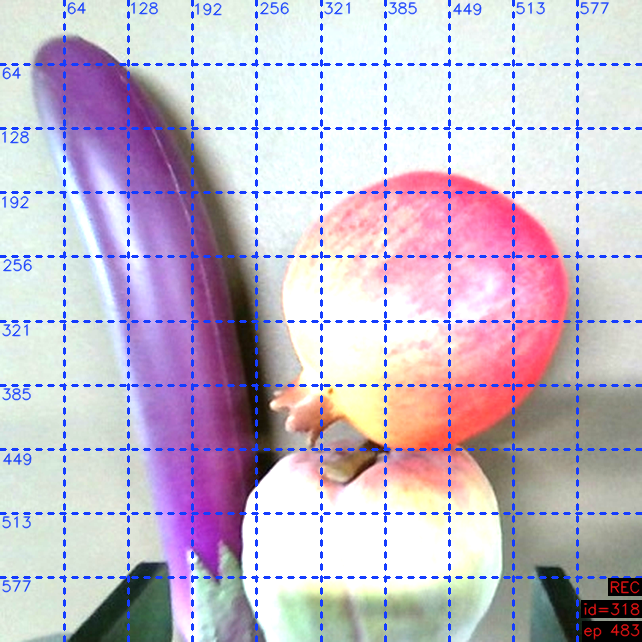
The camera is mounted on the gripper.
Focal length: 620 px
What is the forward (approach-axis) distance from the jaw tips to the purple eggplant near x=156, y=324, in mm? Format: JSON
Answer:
{"answer_mm": 32}
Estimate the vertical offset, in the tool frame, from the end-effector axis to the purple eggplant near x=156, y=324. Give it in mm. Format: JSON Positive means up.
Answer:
{"up_mm": 67}
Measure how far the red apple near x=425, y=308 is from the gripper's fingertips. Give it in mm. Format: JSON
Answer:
{"answer_mm": 77}
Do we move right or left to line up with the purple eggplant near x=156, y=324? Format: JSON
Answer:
{"answer": "left"}
